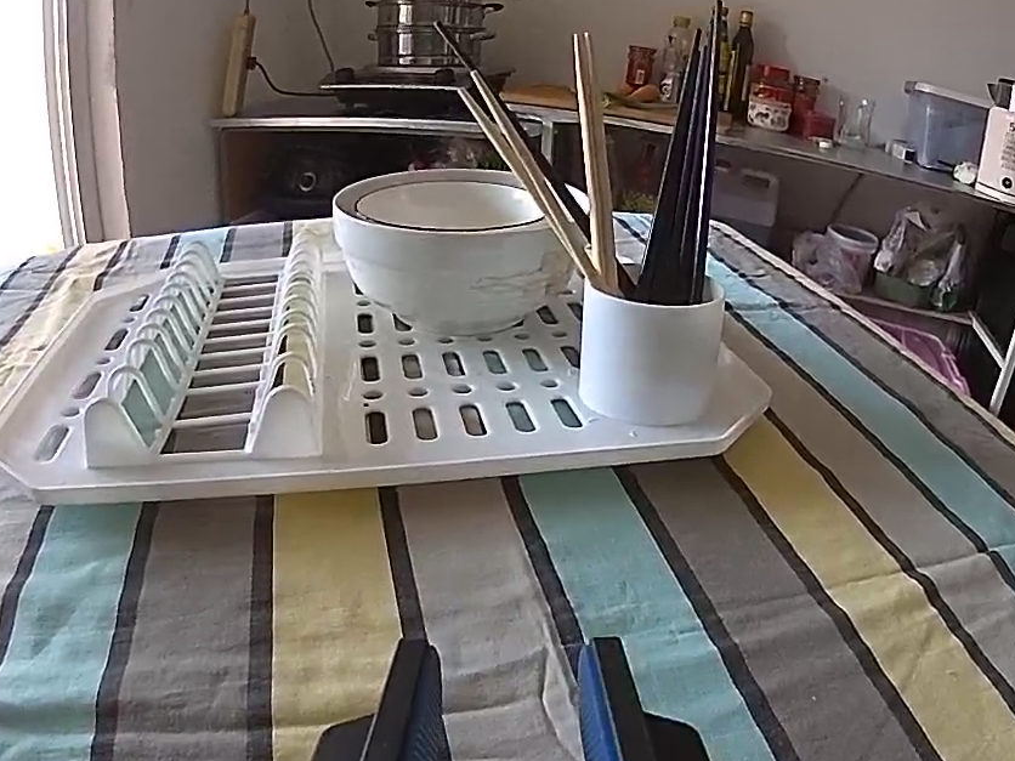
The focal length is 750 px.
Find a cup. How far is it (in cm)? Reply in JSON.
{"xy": [648, 359], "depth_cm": 33.1}
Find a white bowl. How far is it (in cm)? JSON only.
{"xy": [453, 250], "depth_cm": 37.1}
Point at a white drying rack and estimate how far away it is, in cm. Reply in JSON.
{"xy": [191, 381], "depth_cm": 37.8}
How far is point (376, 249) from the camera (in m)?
0.382
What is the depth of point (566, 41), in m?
1.594
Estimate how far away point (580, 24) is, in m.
1.563
